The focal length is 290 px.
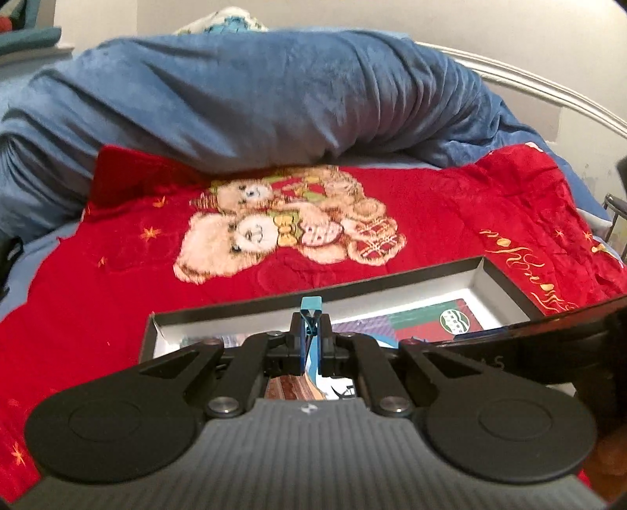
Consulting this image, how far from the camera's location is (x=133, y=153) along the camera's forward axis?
37.3 centimetres

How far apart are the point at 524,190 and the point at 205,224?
23.69 inches

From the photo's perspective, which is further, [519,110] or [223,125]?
[519,110]

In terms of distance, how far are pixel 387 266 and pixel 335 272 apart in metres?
0.059

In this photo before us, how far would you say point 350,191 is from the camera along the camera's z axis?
18.94 inches

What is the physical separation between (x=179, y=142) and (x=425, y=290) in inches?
16.42

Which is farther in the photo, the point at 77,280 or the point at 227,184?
the point at 227,184

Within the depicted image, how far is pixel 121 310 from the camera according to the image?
247mm

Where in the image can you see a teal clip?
(310, 310)

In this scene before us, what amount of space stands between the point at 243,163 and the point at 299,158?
0.106 metres

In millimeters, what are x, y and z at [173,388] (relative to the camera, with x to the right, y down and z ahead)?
(-35, 35, 62)

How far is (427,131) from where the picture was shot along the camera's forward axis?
597mm

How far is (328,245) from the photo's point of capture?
348mm

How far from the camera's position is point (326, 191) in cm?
48.2

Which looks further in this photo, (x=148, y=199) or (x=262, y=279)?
(x=148, y=199)

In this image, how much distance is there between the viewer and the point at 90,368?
18.4 cm

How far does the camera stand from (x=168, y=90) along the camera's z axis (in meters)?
0.388

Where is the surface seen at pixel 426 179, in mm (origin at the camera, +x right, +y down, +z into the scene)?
(229, -139, 533)
